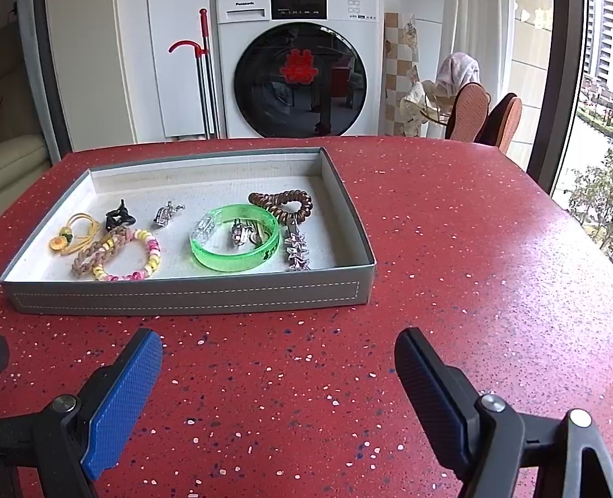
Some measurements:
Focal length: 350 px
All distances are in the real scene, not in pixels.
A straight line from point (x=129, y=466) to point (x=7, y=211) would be 42.5 cm long.
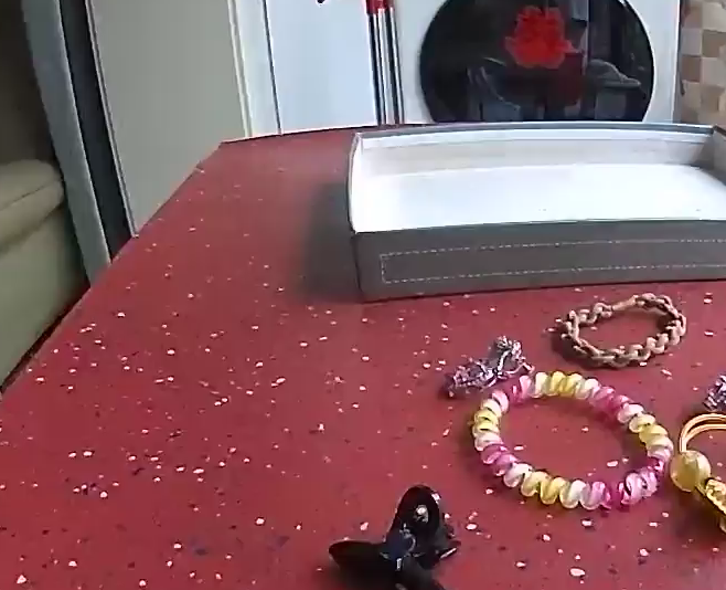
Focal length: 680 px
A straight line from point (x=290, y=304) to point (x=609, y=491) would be 19.8 cm long.
